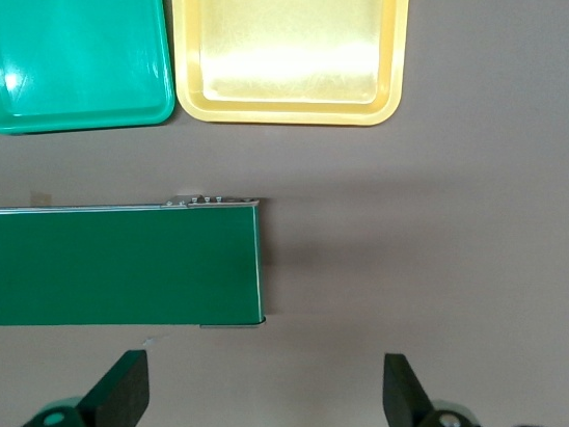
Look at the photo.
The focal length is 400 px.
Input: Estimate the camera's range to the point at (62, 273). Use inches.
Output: roughly 19.8 inches
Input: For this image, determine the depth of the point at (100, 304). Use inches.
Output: roughly 20.0 inches
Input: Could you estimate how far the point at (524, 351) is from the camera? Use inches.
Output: roughly 22.1 inches
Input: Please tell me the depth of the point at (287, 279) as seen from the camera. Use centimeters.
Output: roughly 56.0 centimeters
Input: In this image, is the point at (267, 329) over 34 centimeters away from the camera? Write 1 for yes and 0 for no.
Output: 1
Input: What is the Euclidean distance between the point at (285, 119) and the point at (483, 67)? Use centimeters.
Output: roughly 24.8 centimeters
